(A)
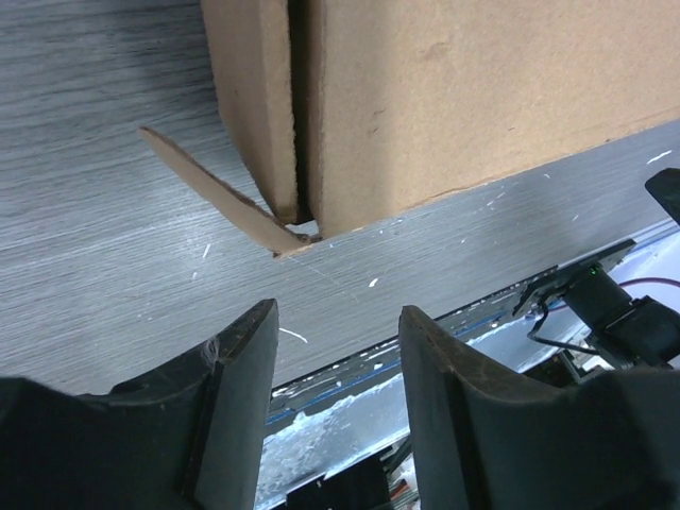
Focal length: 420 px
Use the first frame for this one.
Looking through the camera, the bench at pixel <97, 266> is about 17.2 centimeters away.
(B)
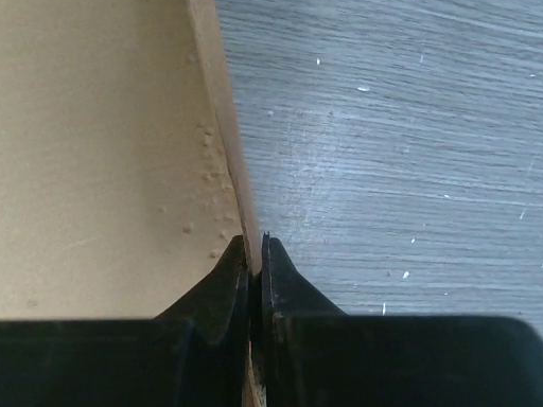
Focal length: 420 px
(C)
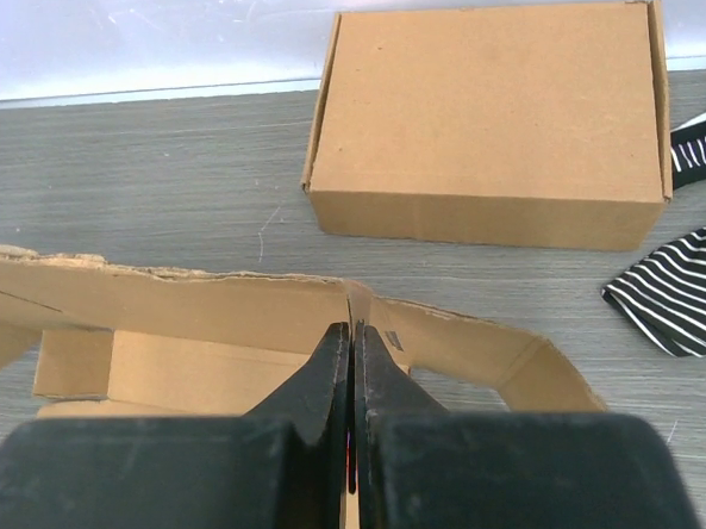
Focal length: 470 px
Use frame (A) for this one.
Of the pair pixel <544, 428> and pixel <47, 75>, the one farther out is pixel <47, 75>.
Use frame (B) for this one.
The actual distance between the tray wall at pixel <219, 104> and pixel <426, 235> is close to 11.3 centimeters.
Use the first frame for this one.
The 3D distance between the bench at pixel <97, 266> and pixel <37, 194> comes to 4.2 centimeters.
